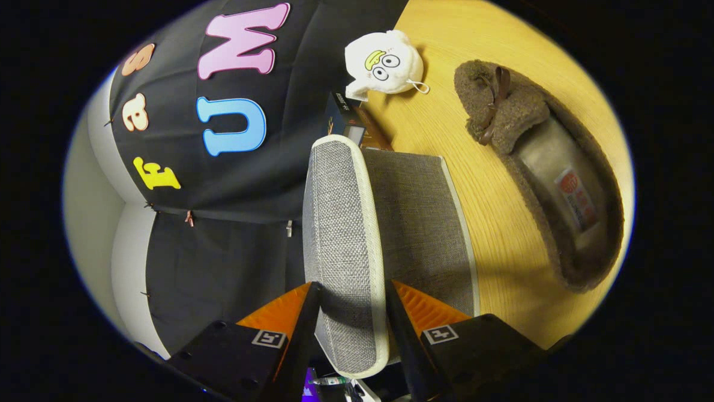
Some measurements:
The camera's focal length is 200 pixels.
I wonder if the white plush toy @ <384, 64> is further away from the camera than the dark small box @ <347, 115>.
No.

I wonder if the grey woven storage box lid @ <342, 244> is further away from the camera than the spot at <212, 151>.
No.

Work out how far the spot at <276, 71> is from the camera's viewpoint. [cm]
48.7 centimeters.

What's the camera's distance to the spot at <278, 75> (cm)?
50.5 centimeters.

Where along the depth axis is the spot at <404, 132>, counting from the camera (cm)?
36.5 centimeters.

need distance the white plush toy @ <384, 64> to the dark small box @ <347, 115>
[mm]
139 millimeters.

